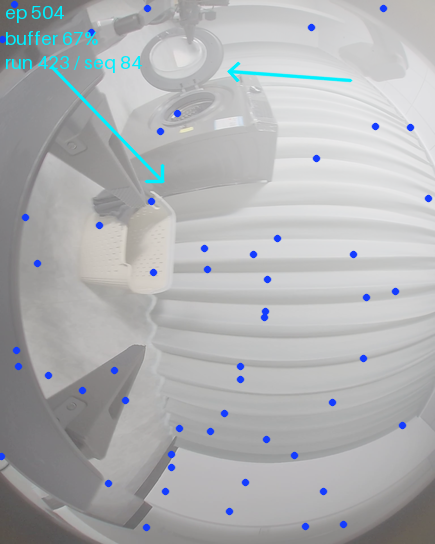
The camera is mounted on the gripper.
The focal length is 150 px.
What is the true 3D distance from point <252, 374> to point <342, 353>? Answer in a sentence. The distance of point <252, 374> from point <342, 353> is about 55.2 cm.
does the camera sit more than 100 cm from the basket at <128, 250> no
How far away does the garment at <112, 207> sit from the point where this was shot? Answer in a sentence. The distance from the camera to the garment at <112, 207> is 40.6 cm.
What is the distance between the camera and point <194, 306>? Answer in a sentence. The camera is separated from point <194, 306> by 89.7 cm.
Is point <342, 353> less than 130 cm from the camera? yes
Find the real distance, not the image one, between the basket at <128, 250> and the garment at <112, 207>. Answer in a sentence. The Euclidean distance from the basket at <128, 250> to the garment at <112, 207> measures 34.2 cm.
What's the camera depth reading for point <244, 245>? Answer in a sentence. From the lens, point <244, 245> is about 85.0 cm away.
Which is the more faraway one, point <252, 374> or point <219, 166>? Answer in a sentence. Checking point <252, 374> against point <219, 166>, the farther from the camera turns out to be point <252, 374>.
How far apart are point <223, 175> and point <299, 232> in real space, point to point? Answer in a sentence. The actual distance between point <223, 175> and point <299, 232> is close to 54.3 cm.
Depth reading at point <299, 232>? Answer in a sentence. Point <299, 232> lies at roughly 77.4 cm from the camera.
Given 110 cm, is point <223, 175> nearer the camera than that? yes
